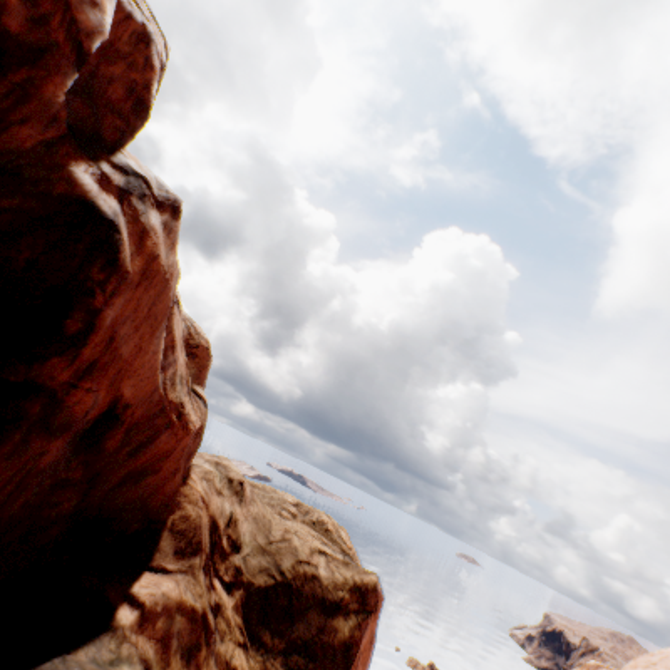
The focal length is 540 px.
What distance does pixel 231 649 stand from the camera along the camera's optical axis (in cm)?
1079

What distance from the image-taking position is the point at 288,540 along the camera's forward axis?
49.7 feet

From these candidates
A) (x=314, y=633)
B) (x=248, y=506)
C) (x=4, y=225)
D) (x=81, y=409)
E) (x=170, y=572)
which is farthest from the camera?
(x=248, y=506)

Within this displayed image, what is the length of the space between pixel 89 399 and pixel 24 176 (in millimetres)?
3139

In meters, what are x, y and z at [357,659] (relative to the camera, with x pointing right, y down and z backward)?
(0.59, 8.61, -13.57)

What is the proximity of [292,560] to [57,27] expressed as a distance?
1262cm

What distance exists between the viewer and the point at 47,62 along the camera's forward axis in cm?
555

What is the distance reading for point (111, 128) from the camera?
25.4 ft

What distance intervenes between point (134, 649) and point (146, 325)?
475cm

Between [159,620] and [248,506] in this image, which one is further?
[248,506]

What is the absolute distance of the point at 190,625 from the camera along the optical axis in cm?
891

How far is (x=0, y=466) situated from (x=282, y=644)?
866 centimetres

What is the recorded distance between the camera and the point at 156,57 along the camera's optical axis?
27.6 ft

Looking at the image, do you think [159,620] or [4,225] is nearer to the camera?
[4,225]

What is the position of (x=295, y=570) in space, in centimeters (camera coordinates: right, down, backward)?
(-105, 629, -1375)

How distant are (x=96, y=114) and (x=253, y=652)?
36.4ft

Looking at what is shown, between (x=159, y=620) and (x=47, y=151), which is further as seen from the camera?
(x=159, y=620)

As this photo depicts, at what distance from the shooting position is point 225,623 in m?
11.1

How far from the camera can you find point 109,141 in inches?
305

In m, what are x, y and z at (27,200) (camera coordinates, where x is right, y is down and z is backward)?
(-3.25, -1.40, -5.69)

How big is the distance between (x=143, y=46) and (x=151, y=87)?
22.2 inches

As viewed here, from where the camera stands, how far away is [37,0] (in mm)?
5185

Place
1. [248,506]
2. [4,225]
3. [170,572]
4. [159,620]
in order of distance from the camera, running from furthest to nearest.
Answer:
1. [248,506]
2. [170,572]
3. [159,620]
4. [4,225]
